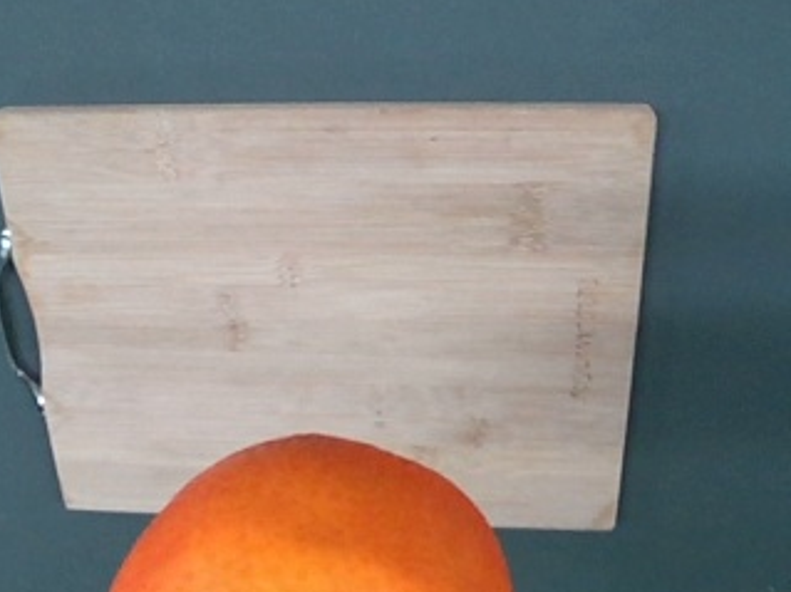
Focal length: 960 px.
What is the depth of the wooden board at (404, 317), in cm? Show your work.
True span ≈ 32.3 cm
Opposite edges: (35, 317), (636, 317)
Apparent span = 636 - 35 = 601 px
Distance from the camera = focal length · true span / apparent span = 960 · 32.3 / 601 = 51.6 cm
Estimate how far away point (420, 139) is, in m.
0.465
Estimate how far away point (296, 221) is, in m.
0.489
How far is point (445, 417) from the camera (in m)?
0.531
